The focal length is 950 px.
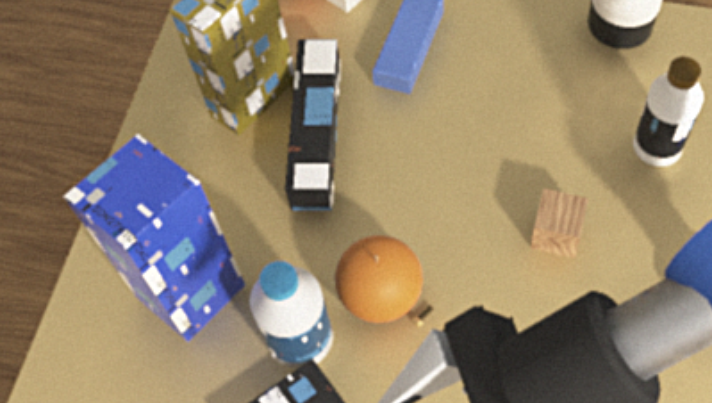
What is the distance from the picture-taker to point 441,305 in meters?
0.902

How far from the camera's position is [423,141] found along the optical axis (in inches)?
39.05

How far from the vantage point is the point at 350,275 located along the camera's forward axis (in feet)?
2.792

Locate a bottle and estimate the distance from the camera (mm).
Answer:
(291, 314), 795 mm

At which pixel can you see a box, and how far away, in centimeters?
[313,125], 95.8 centimeters

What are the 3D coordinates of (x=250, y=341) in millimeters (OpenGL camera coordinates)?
(-95, -130, -902)

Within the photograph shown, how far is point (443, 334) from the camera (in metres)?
0.560

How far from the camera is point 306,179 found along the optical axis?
0.929m

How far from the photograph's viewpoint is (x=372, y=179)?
97.5 cm

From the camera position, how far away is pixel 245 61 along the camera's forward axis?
3.094 ft

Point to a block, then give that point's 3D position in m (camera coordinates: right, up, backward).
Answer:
(559, 223), at (0.193, -0.022, -0.883)

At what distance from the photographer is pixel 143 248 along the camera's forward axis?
75.3 cm
